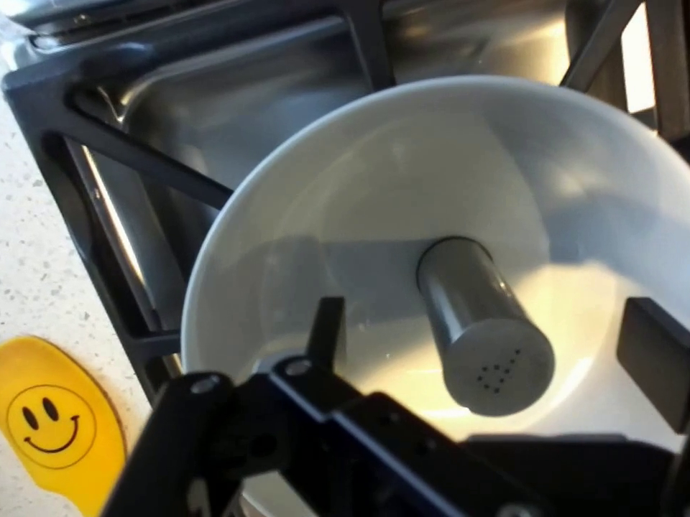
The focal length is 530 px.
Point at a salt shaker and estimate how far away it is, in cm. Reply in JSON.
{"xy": [474, 308], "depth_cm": 15.7}
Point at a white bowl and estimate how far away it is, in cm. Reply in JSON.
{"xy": [384, 158], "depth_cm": 20.1}
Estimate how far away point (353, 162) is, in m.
0.200
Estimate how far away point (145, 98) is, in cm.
25.3
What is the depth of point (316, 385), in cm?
10.9
